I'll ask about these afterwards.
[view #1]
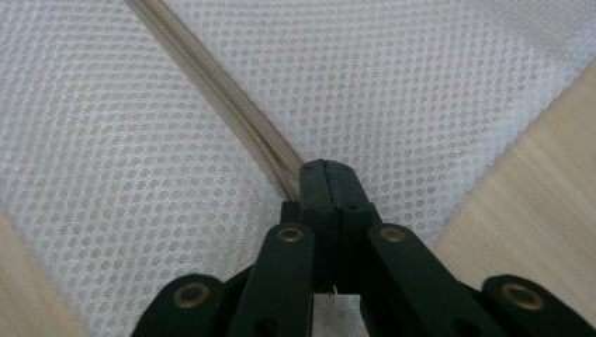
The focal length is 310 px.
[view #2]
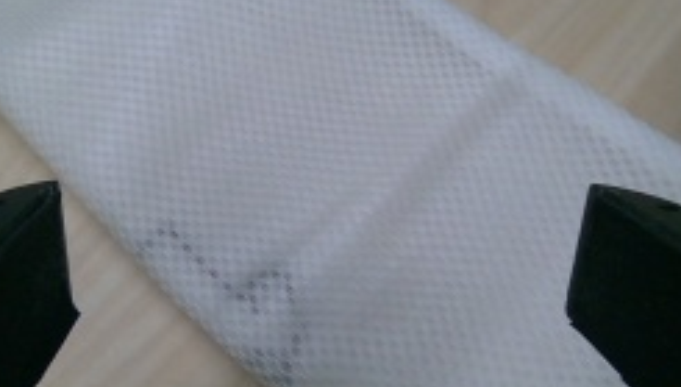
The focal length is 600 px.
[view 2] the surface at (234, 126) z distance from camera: 221 millimetres
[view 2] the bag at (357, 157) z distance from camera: 219 millimetres
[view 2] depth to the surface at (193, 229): 203 millimetres
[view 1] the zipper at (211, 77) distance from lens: 128 millimetres
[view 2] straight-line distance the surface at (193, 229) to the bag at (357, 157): 64 millimetres
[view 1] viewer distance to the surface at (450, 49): 136 millimetres
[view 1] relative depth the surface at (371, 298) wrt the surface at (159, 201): -32 millimetres
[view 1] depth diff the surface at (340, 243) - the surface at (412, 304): 25 millimetres
